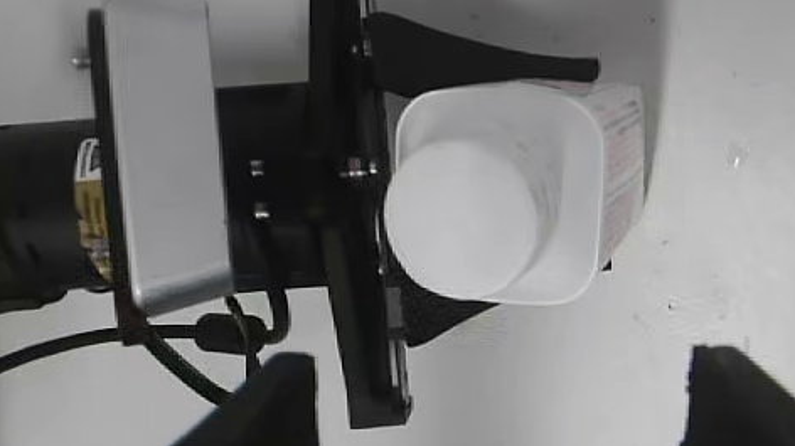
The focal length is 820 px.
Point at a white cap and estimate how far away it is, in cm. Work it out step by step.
Pixel: (460, 207)
Edge pixels: (426, 147), (498, 290)
Span in pixels = sqrt((498 - 426)^2 + (290 - 147)^2) = 160 px
Physical span ≈ 3.6 cm
Distance from the camera = focal length * physical span / span in pixels = 820 * 3.6 / 160 = 18.4 cm
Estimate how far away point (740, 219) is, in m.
0.29
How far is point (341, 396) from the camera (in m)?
0.37
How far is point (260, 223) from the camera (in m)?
0.24
